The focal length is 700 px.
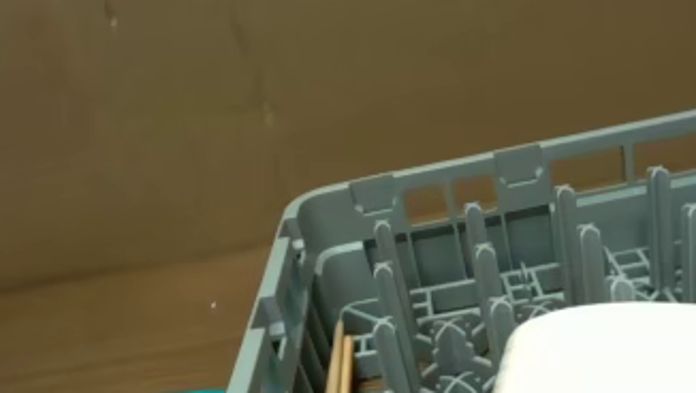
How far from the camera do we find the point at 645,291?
40.5 centimetres

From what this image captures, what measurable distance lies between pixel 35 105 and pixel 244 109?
18.8 cm

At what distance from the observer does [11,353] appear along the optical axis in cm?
57.1

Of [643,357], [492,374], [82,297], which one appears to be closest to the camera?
[643,357]

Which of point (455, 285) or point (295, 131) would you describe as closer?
point (455, 285)

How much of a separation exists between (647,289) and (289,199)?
1.084 ft

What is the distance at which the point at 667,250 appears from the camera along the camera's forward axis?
1.352 ft

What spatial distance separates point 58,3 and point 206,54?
0.417ft

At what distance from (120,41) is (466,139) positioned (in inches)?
11.96

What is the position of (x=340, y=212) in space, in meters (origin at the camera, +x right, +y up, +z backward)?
(-0.004, -0.011, -0.449)

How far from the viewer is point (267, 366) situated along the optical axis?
0.998 feet

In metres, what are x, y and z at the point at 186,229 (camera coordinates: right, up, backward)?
(-0.151, -0.032, -0.658)

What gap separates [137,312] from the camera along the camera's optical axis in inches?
23.12

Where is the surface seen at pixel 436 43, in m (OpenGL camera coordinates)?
(0.073, 0.124, -0.570)

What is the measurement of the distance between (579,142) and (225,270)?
33.5cm

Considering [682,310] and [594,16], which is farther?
[594,16]

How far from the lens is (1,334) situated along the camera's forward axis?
0.612 meters

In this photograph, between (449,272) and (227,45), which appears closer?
(449,272)

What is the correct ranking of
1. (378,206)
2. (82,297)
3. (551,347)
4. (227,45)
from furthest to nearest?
(82,297)
(227,45)
(378,206)
(551,347)

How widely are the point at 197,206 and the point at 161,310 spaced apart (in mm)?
110

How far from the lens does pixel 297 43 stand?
582mm

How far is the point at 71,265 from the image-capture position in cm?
68.5

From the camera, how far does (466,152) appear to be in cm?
60.2
